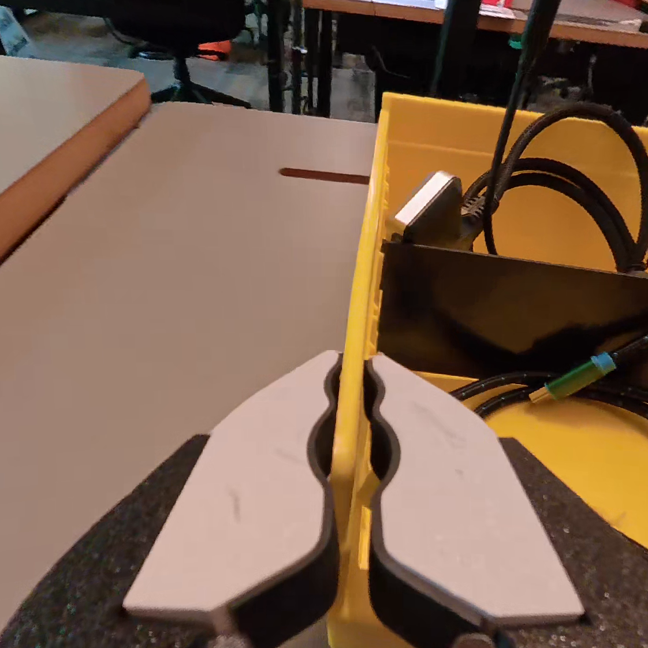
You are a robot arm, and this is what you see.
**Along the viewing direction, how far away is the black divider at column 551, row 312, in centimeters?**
Around 21.8 centimeters.

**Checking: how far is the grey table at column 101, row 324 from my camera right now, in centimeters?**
Around 28.4 centimeters.

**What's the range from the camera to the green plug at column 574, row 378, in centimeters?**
Around 21.5 centimeters.

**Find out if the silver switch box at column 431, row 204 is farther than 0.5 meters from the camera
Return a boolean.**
False

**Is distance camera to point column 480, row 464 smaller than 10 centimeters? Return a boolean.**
True

